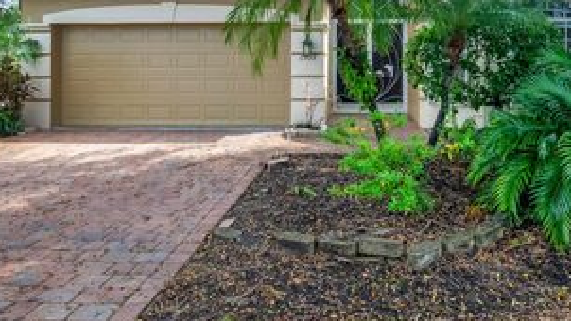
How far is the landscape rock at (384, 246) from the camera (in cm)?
407.4
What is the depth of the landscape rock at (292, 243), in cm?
433.2
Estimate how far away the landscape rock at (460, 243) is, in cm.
417.0
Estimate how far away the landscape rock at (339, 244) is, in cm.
418.0
